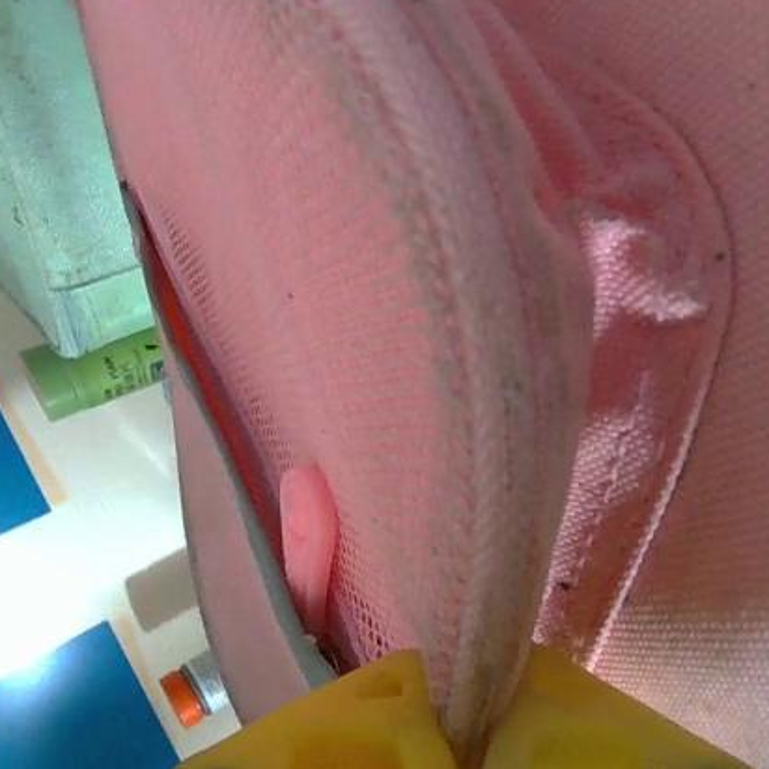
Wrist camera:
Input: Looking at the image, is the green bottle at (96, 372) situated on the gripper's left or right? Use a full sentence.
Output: Relative to the gripper, the green bottle at (96, 372) is on the left.
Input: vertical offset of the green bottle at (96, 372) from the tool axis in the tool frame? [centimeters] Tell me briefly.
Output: Move the gripper 10.7 centimeters down.
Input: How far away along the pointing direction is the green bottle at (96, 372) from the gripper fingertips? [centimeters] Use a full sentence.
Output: Along where the gripper points, the separation between its tips and the green bottle at (96, 372) is 36.3 centimeters.
